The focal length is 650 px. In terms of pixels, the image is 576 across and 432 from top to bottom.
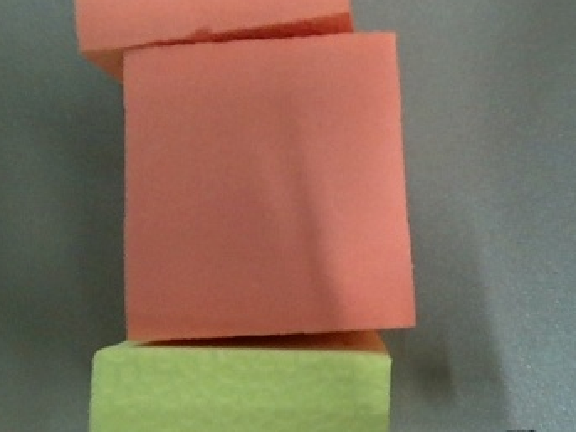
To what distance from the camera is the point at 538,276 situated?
0.178 m

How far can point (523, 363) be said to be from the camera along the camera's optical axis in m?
0.177

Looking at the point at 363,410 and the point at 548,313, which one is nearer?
the point at 363,410

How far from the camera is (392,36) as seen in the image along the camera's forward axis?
5.27 inches

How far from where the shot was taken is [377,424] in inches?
4.78

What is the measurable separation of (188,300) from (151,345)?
1.1cm

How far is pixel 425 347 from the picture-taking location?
0.182 m

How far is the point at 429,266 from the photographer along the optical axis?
0.184 m

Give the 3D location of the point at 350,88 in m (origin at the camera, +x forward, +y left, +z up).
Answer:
(0.133, -0.013, 0.026)

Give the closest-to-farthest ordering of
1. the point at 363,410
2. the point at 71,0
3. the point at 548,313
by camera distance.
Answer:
the point at 363,410 < the point at 548,313 < the point at 71,0

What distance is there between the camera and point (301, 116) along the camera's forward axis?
0.134 m

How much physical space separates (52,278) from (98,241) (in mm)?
17

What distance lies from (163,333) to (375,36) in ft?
0.244

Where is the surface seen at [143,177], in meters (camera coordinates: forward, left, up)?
(0.137, 0.029, 0.008)

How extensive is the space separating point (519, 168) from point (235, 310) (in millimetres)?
98

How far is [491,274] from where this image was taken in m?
0.181

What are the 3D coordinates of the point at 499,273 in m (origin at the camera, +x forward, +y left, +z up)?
(0.180, -0.060, -0.016)

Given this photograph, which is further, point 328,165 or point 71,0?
point 71,0

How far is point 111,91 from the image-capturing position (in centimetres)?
20.3

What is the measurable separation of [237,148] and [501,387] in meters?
0.103

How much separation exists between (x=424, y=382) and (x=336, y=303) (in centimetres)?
6.7

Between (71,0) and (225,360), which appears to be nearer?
(225,360)

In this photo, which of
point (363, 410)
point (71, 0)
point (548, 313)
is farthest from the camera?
point (71, 0)
